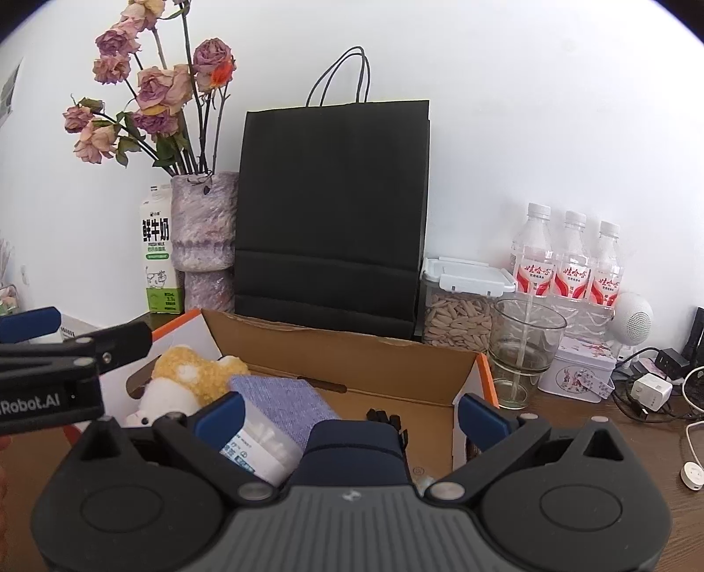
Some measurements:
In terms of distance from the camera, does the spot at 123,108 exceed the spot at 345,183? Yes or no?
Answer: yes
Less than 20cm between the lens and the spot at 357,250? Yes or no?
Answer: no
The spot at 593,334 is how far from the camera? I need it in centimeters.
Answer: 38.9
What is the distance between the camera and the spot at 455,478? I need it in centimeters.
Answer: 6.0
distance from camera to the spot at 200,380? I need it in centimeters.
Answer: 26.1
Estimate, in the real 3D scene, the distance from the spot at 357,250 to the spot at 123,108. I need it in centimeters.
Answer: 70.6
